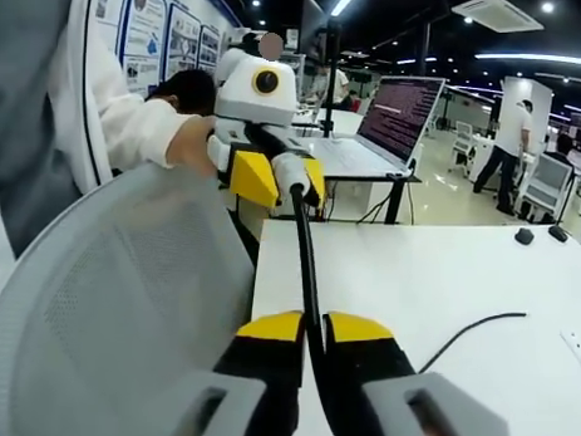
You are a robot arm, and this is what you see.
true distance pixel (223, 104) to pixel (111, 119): 7.3 in
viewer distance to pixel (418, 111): 21.3 in
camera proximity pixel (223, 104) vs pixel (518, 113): pixel (223, 104)
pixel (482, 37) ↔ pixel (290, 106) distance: 199.0 in
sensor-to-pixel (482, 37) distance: 110.4 in
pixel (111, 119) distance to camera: 10.7 in
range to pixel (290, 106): 9.5 in
